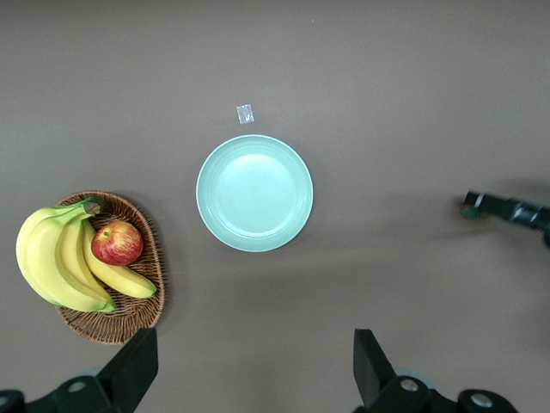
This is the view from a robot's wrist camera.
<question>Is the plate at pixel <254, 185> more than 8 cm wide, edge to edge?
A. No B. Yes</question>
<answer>B</answer>
